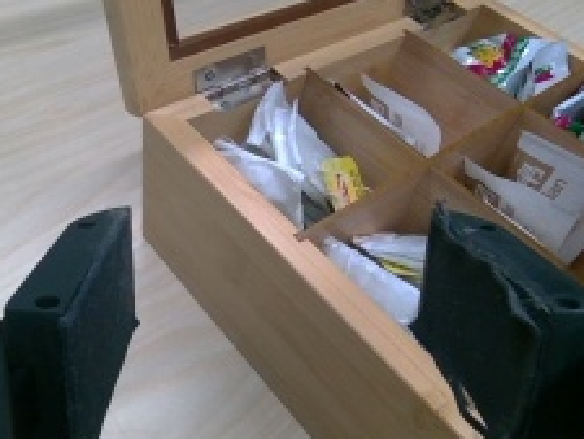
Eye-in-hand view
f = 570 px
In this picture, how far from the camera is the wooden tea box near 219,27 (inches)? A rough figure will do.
9

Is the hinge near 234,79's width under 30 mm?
yes

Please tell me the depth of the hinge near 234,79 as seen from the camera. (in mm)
239

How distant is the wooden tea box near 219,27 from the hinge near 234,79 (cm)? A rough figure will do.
2

